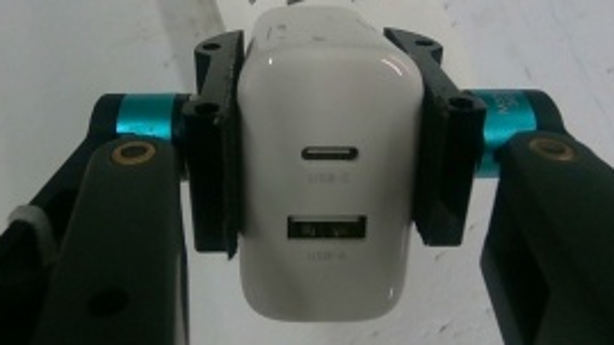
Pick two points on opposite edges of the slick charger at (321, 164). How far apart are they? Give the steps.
Physical span ≈ 3.2 cm
Edges: (245, 164), (414, 164)
Apparent span = 414 − 245 = 169 px
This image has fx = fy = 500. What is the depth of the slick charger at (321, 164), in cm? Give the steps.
Distance from the camera = focal length × physical span / apparent span = 500 × 3.2 / 169 = 9.5 cm
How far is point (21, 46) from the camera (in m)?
0.224
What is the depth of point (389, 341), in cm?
19.9
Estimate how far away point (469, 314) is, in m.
0.202
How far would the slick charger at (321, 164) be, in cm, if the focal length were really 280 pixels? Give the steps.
Distance from the camera = focal length × physical span / apparent span = 280 × 3.2 / 169 = 5.3 cm
